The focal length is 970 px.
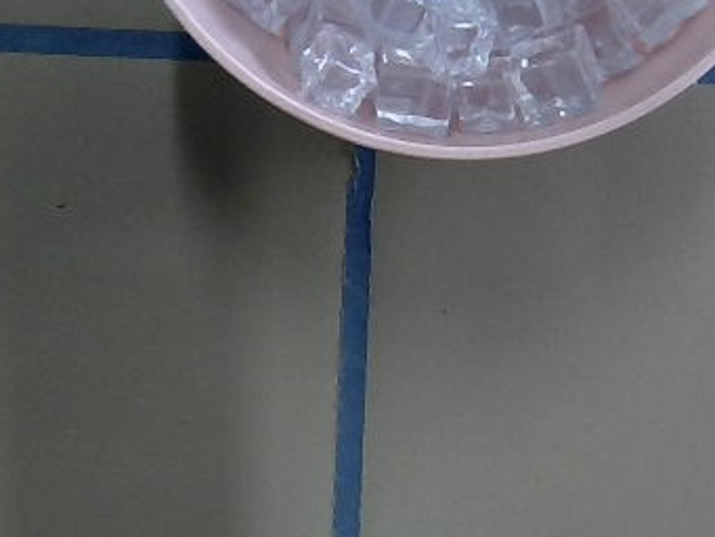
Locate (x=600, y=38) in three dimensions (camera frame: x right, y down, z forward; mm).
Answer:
(78, -73, 310)

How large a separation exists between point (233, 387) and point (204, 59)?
0.124 m

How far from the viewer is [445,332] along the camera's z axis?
368mm

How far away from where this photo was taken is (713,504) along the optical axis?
14.36 inches

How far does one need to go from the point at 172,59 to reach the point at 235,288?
0.088 meters

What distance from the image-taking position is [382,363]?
369 millimetres

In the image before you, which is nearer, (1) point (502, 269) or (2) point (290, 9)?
(2) point (290, 9)

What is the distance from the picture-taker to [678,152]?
36.5 cm

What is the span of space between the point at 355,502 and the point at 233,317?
0.085 meters

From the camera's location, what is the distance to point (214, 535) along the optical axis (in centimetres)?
37.1

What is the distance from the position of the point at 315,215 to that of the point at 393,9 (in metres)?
0.090

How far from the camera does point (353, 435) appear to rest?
0.369m

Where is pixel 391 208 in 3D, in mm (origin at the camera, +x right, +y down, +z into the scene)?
(13, -23, 368)

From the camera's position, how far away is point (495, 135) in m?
0.296

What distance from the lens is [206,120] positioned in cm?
37.1

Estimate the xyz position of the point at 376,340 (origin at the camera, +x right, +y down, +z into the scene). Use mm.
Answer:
(7, 28, 369)

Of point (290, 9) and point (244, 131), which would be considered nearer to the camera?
point (290, 9)

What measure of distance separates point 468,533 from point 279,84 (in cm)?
18.4

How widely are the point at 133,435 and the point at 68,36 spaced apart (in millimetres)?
151

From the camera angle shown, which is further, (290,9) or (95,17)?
(95,17)

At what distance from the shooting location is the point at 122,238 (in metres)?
0.372
